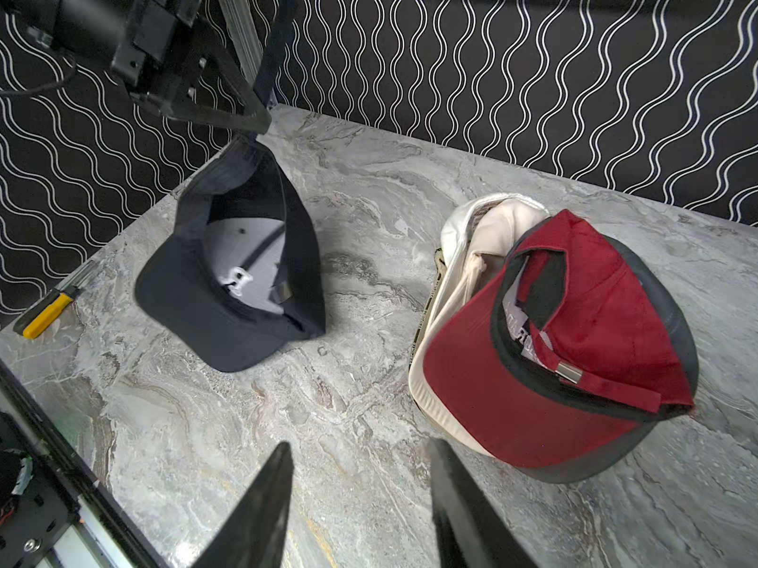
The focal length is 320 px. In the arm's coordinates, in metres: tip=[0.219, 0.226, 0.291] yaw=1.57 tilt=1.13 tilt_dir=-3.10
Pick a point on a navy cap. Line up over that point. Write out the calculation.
Navy cap: pixel (239, 315)
Where the gripper would land: (390, 518)
Gap right in the picture ≈ -0.160 m
Gap up in the picture ≈ 0.171 m
Picture right, in the arm's axes = (cos(yaw), sin(yaw)) = (cos(1.57), sin(1.57)) = (0.001, 1.000)
Picture up, in the arm's axes = (-sin(yaw), cos(yaw)) = (-1.000, 0.001)
Move = gap right × picture right + gap up × picture up = -0.160 × (0.001, 1.000) + 0.171 × (-1.000, 0.001) = (-0.171, -0.160) m
Goal = tip + move = (0.219, 0.226) + (-0.171, -0.160) = (0.048, 0.066) m
Length of the move = √((-0.171)² + (-0.160)²) = 0.234 m
Lined up already (within 0.02 m)? 0.234 ≥ 0.02, so no
